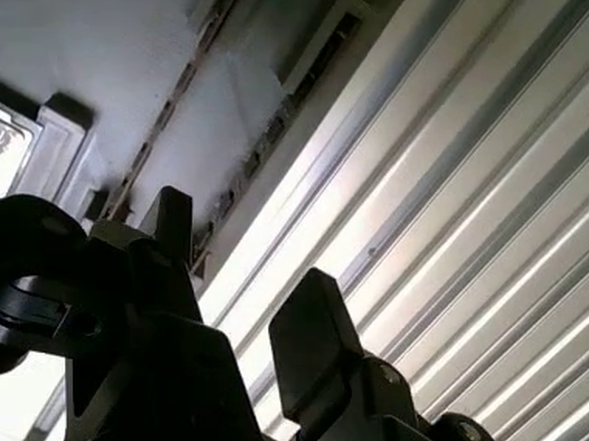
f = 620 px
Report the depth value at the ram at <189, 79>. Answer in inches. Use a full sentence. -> Relative to the camera, the ram at <189, 79> sits at a depth of 8.7 inches.
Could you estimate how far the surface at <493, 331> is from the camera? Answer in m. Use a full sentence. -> The surface at <493, 331> sits 0.287 meters from the camera.
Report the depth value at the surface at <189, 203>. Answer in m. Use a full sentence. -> The distance from the camera to the surface at <189, 203> is 0.139 meters.
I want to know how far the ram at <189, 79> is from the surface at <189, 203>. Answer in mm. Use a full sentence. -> The straight-line distance between the ram at <189, 79> and the surface at <189, 203> is 95 millimeters.
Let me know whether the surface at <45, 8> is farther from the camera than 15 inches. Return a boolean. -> false
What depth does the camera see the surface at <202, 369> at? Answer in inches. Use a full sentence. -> The z-distance from the camera to the surface at <202, 369> is 3.4 inches.
